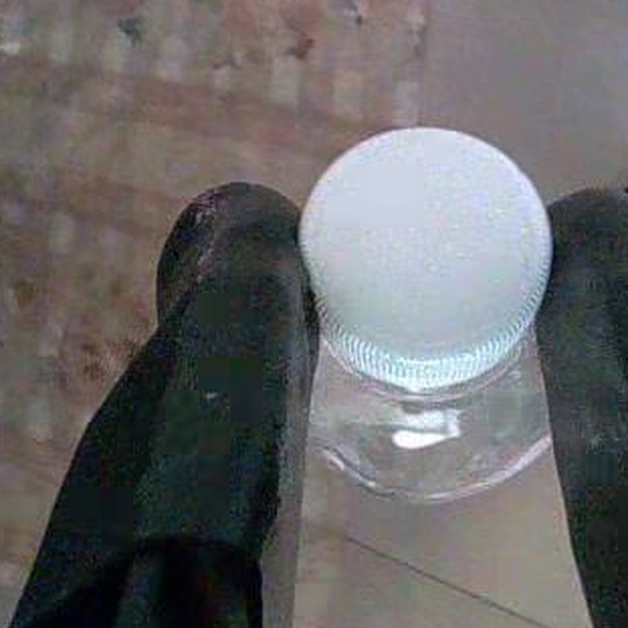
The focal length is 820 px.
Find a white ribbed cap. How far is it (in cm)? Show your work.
Position in the image: (425, 225)
Endpoints: (400, 131), (460, 383)
Span in pixels = √((460 - 400)² + (383 - 131)²) = 259 px
True span ≈ 2.9 cm
Depth = focal length × true span / span in pixels = 820 × 2.9 / 259 = 9.2 cm
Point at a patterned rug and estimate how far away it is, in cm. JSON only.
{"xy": [164, 55], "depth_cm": 68.5}
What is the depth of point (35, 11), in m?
0.705
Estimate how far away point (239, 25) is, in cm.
66.9
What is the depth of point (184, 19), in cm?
67.8
